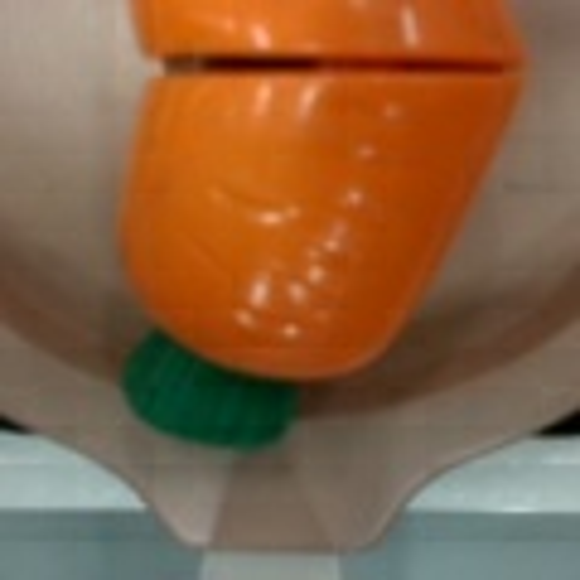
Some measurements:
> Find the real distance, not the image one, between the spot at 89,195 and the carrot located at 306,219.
That's roughly 4.6 cm.
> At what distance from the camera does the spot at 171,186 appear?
Approximately 6.4 cm.
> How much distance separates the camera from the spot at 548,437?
Estimated at 12.0 cm.
